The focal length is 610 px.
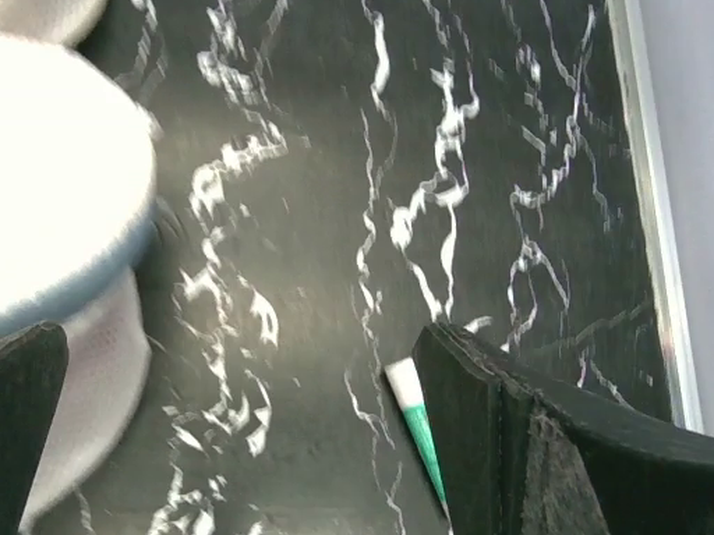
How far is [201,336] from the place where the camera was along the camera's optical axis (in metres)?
0.295

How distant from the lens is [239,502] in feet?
0.928

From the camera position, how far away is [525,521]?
0.097 metres

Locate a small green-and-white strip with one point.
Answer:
[414,420]

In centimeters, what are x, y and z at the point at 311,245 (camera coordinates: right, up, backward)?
(-2.5, 1.1, -31.8)

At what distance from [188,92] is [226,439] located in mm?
185

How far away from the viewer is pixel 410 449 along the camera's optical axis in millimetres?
307

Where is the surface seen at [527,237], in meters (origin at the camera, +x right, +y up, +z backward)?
(0.092, 0.016, -0.346)

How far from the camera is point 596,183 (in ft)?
1.190

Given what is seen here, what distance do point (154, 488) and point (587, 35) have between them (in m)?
0.356

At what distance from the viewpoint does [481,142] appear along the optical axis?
35.3 cm

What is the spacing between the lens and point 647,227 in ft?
1.192

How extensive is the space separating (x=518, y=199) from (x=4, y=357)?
29.3cm

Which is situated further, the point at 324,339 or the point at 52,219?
the point at 324,339

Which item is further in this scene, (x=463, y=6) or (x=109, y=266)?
(x=463, y=6)

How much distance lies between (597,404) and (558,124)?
0.976 ft

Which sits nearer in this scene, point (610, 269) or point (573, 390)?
point (573, 390)

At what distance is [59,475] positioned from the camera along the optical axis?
231mm
